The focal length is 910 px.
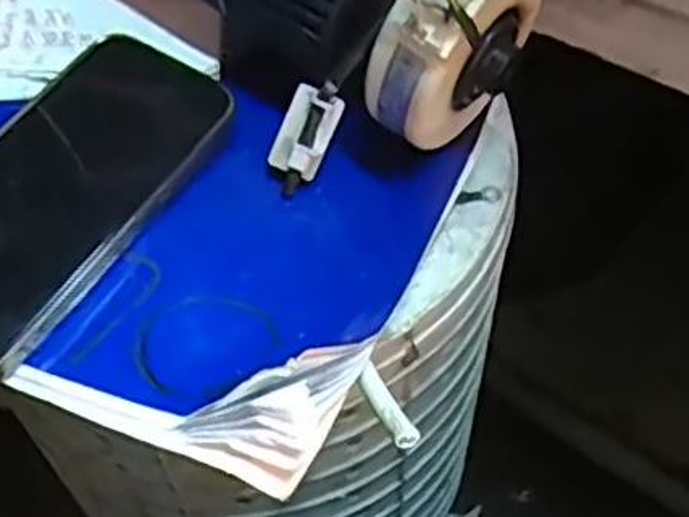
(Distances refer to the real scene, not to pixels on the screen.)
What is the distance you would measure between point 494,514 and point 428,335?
359mm

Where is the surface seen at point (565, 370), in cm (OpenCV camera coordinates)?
(16.3, 8.3, 68.2)

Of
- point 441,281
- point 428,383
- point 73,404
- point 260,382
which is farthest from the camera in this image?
point 428,383

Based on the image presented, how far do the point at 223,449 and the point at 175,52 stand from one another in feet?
0.648

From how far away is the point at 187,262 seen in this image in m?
0.372

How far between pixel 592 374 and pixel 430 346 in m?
0.342

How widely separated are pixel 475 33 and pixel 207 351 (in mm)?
159

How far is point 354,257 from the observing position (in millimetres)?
364

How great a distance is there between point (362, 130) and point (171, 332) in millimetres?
118

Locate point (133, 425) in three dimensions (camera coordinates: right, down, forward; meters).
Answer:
(-0.076, 0.060, 0.326)

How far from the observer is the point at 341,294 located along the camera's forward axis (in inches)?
13.87

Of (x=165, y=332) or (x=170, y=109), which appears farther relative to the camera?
(x=170, y=109)

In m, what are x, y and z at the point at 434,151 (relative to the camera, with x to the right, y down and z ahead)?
(0.040, -0.048, 0.410)

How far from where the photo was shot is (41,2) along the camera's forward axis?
0.454 metres

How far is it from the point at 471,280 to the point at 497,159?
0.062 meters

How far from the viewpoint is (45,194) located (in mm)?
380

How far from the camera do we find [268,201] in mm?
393

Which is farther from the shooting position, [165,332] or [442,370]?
[442,370]

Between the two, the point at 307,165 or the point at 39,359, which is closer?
the point at 39,359

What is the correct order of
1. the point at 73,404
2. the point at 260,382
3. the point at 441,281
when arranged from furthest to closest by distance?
the point at 441,281 > the point at 73,404 > the point at 260,382

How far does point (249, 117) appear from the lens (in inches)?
15.57

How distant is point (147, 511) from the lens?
17.77 inches

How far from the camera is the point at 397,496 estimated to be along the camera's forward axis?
0.492 metres
